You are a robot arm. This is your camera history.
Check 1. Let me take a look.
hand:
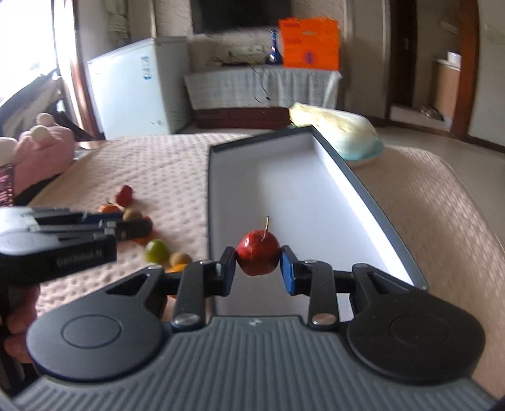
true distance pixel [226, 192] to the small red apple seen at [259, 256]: 20cm.
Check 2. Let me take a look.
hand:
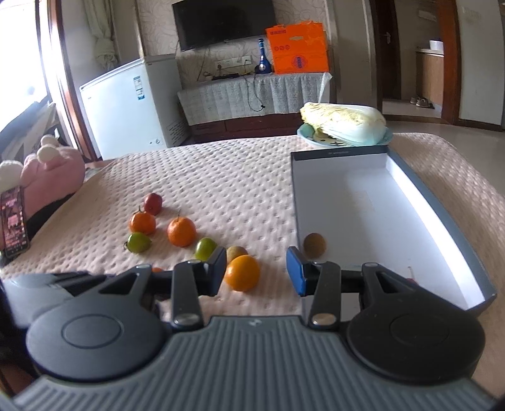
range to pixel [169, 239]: 28cm.
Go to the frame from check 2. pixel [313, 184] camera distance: 35cm.
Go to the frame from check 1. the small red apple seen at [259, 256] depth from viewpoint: 13cm.
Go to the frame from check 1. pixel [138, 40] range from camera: 190cm.
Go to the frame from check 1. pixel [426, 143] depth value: 170cm.
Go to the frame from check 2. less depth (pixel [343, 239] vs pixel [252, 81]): Pixel [343, 239].
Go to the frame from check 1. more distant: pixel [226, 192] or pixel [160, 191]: Pixel [160, 191].
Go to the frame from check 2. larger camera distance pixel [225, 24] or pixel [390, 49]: Pixel [390, 49].
